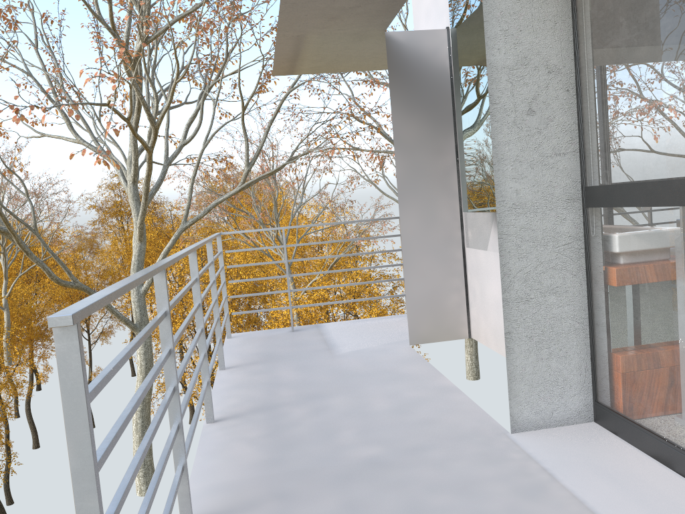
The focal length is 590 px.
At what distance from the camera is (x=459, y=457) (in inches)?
98.0

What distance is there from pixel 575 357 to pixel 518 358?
0.90ft

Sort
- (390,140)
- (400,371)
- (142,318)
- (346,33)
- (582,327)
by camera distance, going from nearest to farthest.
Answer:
(582,327)
(400,371)
(346,33)
(142,318)
(390,140)

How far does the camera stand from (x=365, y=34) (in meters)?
4.32

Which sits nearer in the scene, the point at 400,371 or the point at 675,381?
the point at 675,381

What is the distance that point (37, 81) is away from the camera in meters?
15.8

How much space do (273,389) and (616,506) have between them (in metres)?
2.13

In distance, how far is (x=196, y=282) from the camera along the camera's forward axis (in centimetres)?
306

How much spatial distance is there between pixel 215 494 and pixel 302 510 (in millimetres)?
401

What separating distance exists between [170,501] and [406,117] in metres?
3.23

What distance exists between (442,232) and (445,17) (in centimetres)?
160

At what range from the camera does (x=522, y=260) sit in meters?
2.64

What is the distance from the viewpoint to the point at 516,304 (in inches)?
104

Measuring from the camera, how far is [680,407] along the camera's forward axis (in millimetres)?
2034

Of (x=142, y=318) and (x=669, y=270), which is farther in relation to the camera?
(x=142, y=318)

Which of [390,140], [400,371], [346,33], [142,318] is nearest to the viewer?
[400,371]

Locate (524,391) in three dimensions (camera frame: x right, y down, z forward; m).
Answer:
(0.82, 0.63, 2.68)

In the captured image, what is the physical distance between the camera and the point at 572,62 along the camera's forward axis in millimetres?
2613

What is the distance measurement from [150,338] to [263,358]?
479 inches

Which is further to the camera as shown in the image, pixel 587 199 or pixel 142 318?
pixel 142 318

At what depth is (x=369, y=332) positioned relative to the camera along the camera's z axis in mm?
5046

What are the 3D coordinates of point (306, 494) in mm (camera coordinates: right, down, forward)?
(-140, 936, 2285)

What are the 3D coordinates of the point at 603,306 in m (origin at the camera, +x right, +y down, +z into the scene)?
(1.07, 0.23, 2.44)
